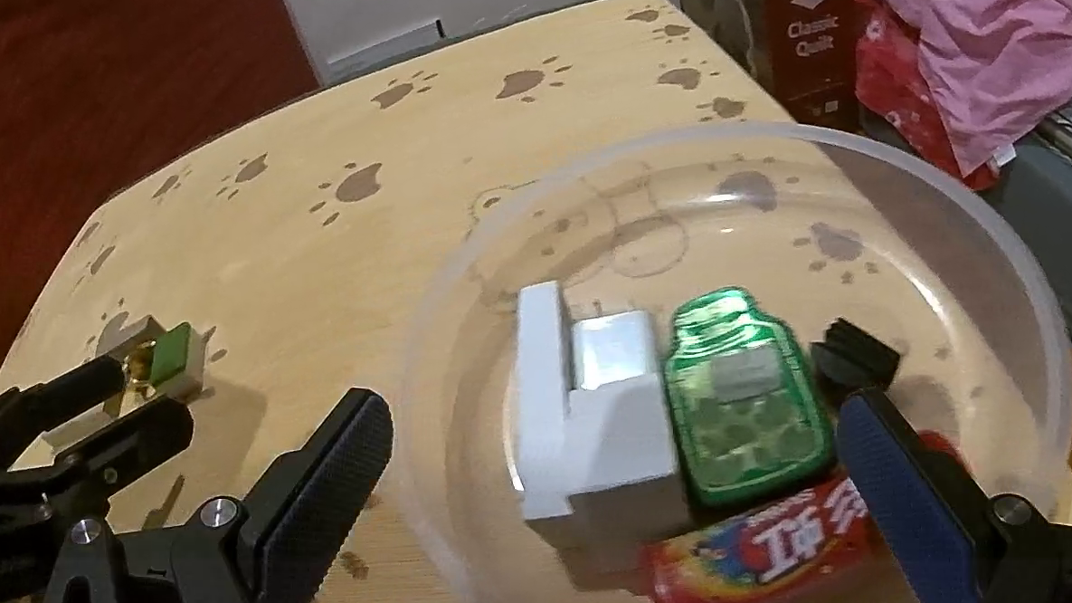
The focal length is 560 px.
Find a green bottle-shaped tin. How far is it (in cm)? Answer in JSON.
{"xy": [753, 431], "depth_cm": 14.5}
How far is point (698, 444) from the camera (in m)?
0.148
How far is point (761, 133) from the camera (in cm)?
24.7
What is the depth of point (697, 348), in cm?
16.6
